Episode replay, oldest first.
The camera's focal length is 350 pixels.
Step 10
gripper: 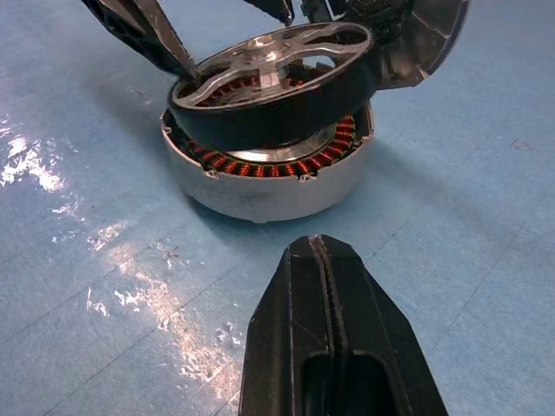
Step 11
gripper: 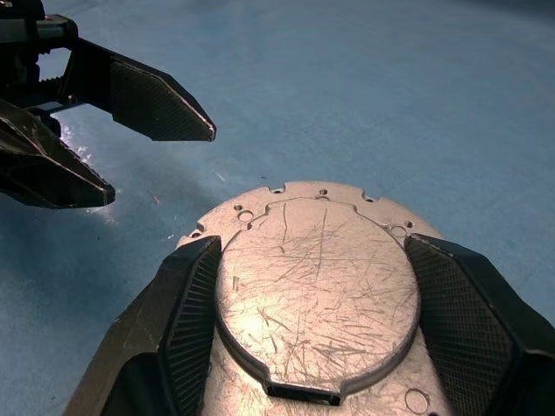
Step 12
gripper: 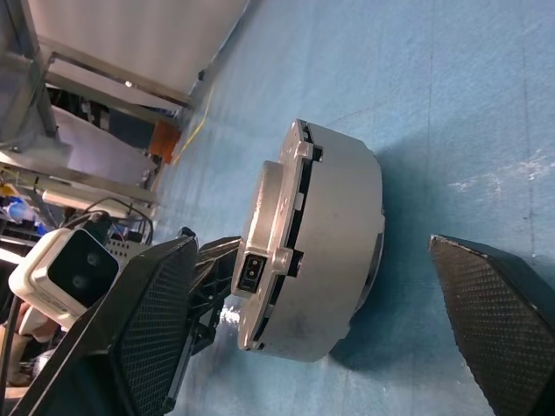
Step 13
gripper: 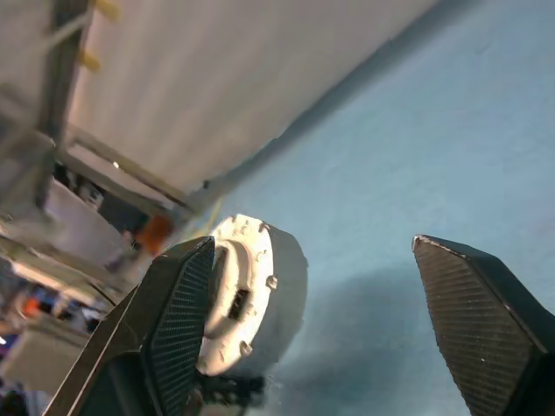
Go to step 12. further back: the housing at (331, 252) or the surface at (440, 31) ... the surface at (440, 31)
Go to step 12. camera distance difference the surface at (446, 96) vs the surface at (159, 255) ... 5.7 cm
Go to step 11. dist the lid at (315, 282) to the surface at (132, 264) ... 9.5 cm
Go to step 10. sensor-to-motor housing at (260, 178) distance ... 12.7 cm
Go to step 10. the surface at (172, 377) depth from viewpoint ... 11.9 cm
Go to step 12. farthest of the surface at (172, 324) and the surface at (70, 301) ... the surface at (70, 301)
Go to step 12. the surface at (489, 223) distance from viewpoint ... 10.7 cm
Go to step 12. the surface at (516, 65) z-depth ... 11.5 cm
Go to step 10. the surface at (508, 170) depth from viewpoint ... 18.1 cm
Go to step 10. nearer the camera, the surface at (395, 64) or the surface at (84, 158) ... the surface at (395, 64)
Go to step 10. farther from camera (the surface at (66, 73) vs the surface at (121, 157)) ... the surface at (66, 73)
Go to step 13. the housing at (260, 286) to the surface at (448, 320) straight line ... 7.8 cm
